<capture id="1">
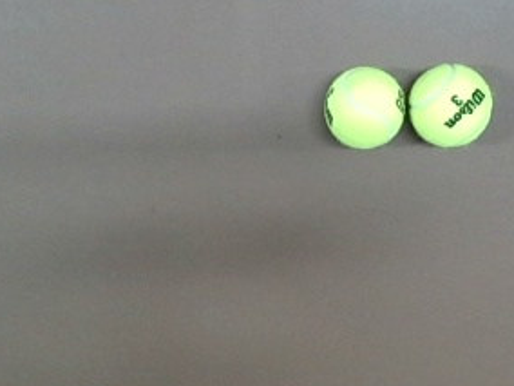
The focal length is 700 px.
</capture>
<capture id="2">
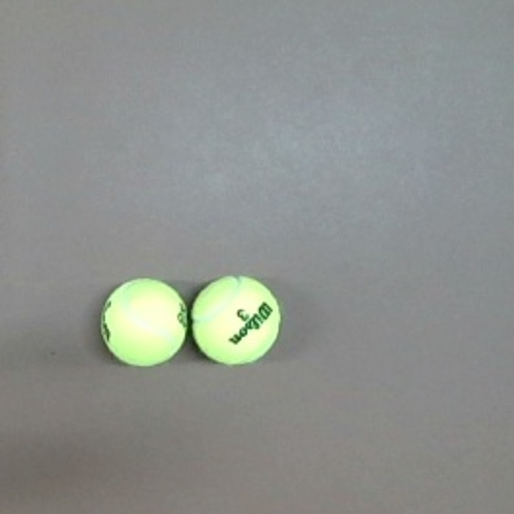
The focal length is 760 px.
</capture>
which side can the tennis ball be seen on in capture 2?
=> left
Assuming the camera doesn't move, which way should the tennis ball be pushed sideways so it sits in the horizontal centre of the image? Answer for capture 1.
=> left
